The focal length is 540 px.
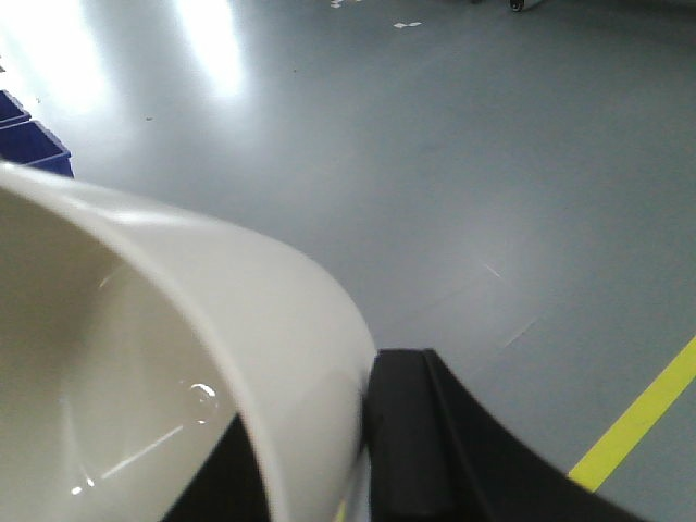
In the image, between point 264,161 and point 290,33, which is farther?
point 290,33

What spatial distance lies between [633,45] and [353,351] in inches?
98.92

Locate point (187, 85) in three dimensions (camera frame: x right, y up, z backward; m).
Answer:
(-0.774, 0.767, -2.627)

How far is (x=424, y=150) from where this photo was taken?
6.224ft

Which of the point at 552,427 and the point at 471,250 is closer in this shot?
the point at 552,427

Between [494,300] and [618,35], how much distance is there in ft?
5.13

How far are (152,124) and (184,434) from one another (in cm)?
244.2

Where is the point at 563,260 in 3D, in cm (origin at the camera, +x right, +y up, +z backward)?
(56.8, -4.4, -142.6)

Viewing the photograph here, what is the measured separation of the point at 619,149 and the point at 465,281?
0.73m

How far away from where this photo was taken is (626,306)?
4.233 ft

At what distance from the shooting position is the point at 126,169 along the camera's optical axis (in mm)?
2145

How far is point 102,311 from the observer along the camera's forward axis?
161 mm

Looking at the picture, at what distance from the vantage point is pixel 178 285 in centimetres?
8.6

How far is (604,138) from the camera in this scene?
1.78 meters

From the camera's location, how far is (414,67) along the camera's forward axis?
2365 millimetres

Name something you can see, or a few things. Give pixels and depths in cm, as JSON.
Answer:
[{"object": "white bin", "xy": [163, 358], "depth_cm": 16.0}]

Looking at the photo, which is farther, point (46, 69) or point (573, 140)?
point (46, 69)

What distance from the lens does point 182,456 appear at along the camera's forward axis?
0.16m
